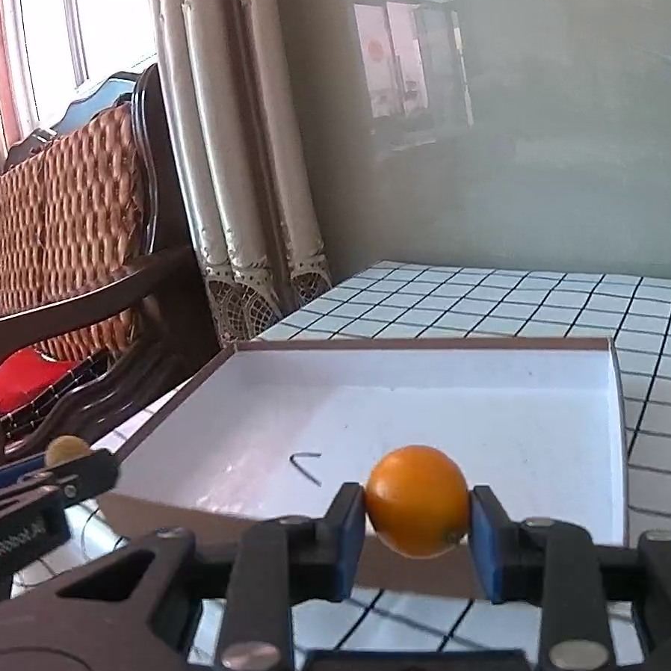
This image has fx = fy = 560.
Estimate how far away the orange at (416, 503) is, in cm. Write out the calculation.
Actual span: about 2.9 cm
Edge pixels: (416, 445), (416, 557)
Span in pixels = 557 - 445 = 112 px
Depth = focal length * actual span / span in pixels = 560 * 2.9 / 112 = 14.5 cm
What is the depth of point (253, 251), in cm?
76.7
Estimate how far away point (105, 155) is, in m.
0.85
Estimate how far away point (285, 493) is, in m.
0.36
